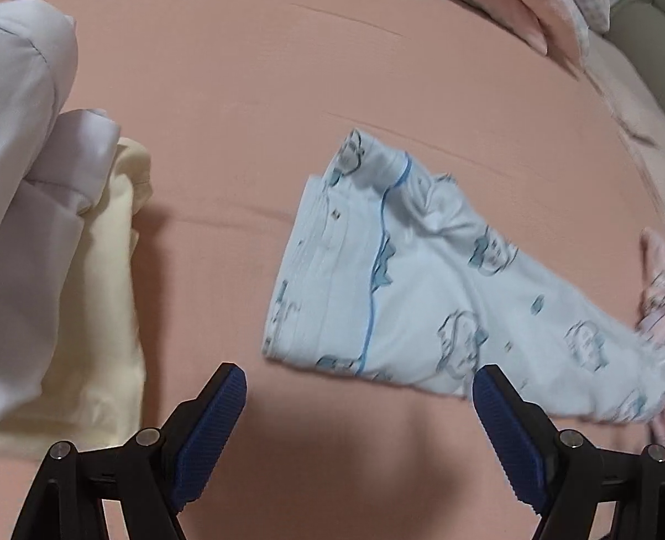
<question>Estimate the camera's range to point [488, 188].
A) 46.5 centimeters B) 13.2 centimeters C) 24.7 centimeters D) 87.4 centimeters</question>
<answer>C</answer>
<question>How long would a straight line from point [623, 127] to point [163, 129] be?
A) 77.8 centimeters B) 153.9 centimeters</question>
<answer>A</answer>
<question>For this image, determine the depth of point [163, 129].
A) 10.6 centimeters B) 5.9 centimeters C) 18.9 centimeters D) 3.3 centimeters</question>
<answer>C</answer>
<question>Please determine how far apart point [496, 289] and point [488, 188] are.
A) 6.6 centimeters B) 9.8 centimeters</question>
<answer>B</answer>
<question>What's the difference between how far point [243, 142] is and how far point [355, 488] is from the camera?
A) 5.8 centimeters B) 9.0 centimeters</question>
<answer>A</answer>
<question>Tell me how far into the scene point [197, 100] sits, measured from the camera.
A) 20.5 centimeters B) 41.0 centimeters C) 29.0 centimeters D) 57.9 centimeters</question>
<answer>A</answer>
